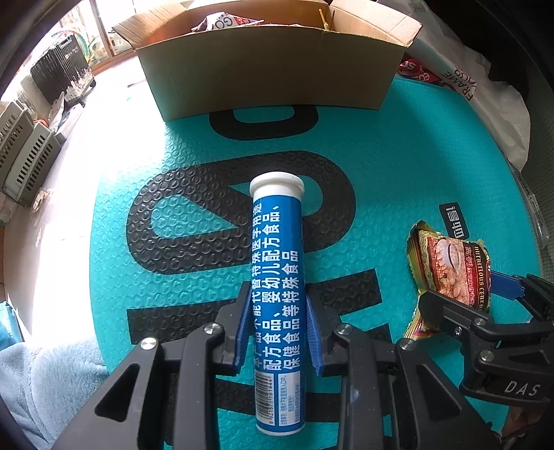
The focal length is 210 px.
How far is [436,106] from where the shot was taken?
20.8 cm

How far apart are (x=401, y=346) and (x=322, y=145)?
15.4 centimetres

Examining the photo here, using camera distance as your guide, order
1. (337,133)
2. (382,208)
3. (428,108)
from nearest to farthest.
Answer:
(382,208) < (337,133) < (428,108)

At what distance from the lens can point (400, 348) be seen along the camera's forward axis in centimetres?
6.1

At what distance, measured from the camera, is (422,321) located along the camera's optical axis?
4.16 inches

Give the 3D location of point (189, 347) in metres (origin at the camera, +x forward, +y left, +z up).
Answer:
(0.065, 0.032, -0.042)

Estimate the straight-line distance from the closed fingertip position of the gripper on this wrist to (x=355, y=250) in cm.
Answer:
5.8

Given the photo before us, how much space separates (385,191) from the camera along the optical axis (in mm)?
151

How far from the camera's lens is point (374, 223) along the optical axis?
0.142 meters

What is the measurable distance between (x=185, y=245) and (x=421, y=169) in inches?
8.43

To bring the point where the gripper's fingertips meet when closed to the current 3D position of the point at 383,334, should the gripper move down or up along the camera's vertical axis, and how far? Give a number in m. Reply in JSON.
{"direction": "down", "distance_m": 0.031}

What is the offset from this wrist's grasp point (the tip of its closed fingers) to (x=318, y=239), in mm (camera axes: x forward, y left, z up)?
(5, -27, 31)

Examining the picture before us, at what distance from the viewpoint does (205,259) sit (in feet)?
0.418

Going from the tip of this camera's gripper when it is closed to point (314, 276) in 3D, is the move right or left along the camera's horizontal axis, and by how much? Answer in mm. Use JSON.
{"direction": "right", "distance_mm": 24}

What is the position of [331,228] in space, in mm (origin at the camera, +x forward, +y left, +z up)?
(139, -37, 4)

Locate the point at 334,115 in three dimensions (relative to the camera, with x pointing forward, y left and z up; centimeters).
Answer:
(17.7, -5.6, 11.5)

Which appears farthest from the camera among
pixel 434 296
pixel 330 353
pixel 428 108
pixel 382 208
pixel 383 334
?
pixel 428 108

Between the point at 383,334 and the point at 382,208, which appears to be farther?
the point at 382,208

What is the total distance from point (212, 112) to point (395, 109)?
206 mm

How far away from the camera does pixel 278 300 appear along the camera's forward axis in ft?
0.312

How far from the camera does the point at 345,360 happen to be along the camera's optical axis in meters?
0.064

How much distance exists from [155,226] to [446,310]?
0.189 meters

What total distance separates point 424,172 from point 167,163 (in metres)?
0.231

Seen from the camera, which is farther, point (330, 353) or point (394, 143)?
point (394, 143)

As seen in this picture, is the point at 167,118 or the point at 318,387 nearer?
the point at 318,387

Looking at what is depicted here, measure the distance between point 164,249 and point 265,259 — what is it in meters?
0.074

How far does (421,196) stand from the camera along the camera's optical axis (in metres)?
0.153
